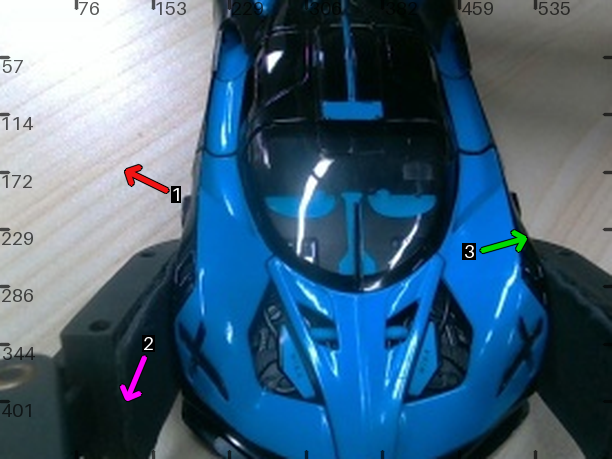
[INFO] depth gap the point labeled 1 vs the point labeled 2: 65 mm
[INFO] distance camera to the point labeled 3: 82 mm
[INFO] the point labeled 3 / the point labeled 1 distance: 98 mm
